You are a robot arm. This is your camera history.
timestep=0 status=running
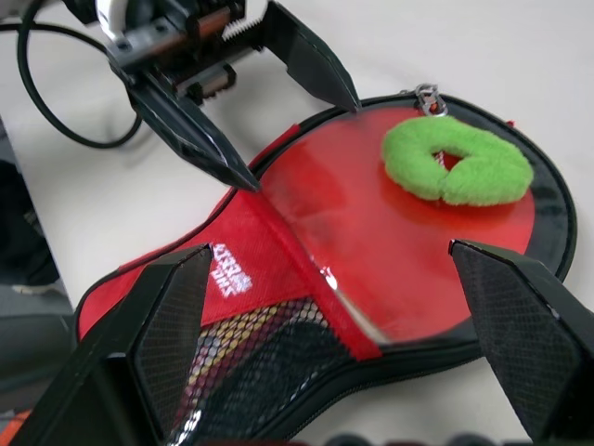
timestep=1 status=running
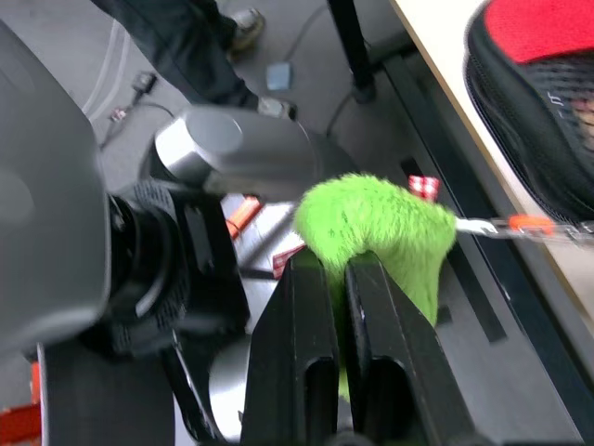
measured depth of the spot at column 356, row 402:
3 inches
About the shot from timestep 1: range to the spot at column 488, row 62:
6 inches
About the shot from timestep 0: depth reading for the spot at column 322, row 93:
8 inches
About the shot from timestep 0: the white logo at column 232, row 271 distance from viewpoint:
8 inches
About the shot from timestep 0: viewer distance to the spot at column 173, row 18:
6 inches
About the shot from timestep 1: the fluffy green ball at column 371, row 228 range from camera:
4 inches
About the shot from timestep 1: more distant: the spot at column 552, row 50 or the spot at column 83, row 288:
The spot at column 552, row 50
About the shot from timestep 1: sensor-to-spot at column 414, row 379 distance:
2 inches
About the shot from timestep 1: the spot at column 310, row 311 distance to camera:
3 inches
